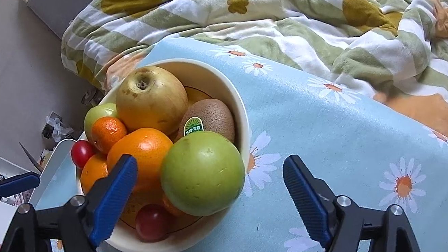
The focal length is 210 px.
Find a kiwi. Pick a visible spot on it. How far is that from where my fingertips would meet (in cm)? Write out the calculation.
Where the fingertips would meet: pixel (210, 160), depth ≈ 12.9 cm
Kiwi: pixel (211, 118), depth ≈ 16.3 cm
Ahead = object depth - fingertip depth = 16.3 - 12.9 = 3.4 cm
Right of the fingertips ≈ 0.1 cm
Down from the fingertips ≈ -2.4 cm
Total distance = √(ahead² + right² + down²) = √(3.4² + 0.1² + (-2.4)²) = 4.2 cm
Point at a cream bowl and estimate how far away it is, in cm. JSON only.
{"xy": [243, 115], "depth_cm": 16.0}
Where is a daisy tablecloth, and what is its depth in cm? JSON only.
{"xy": [344, 142], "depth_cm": 15.0}
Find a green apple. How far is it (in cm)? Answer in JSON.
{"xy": [203, 172], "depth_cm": 10.8}
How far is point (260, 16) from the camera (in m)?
0.531
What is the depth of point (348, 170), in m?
0.137
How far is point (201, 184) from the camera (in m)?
0.106
